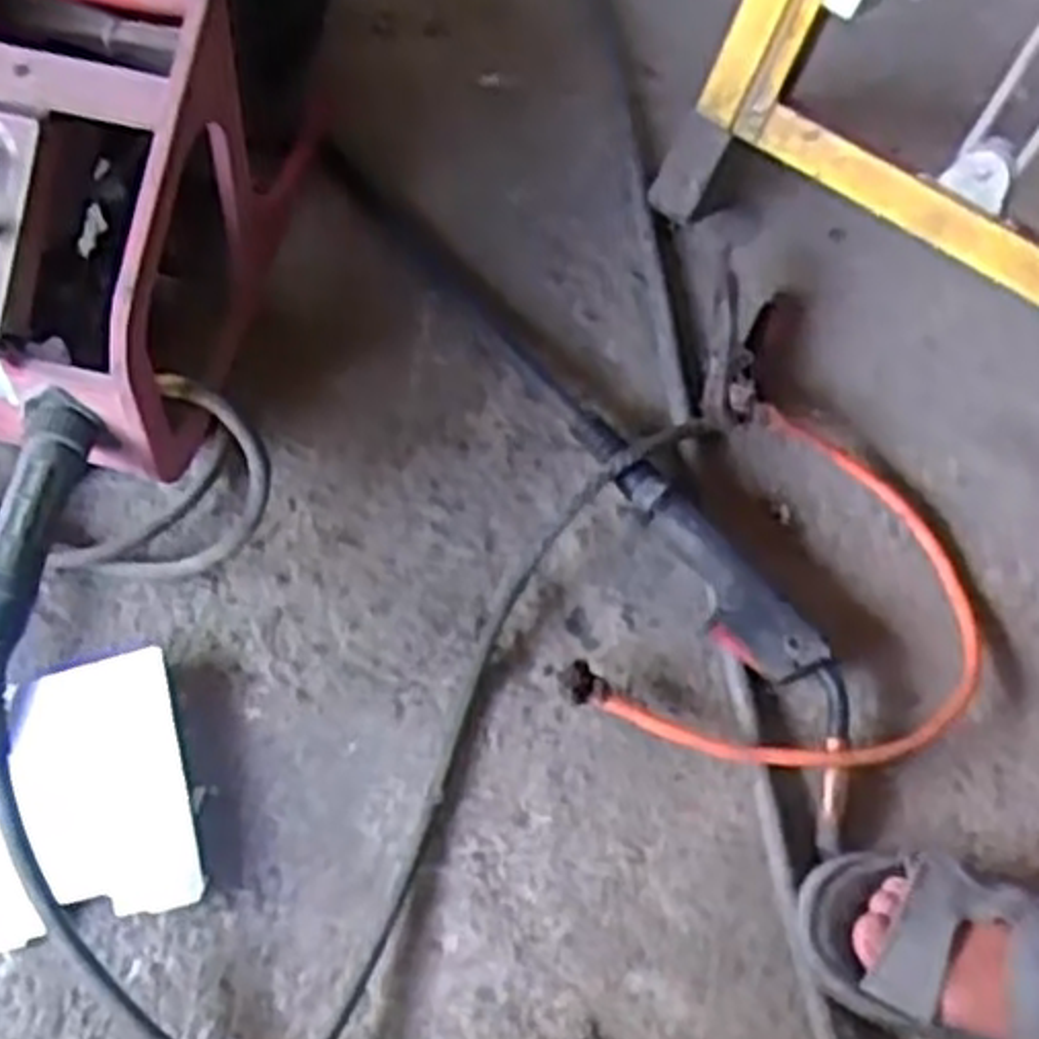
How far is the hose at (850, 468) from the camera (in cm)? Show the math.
Opposite edges: (844, 446), (662, 742)
Real size ~ 23.9 cm
Size in the image = sqrt((844 - 662)**2 + (742 - 446)**2) = 347 px
Focal length ~ 1350 px
Depth = focal length * real size / size in the image = 1350 * 23.9 / 347 = 93.0 cm
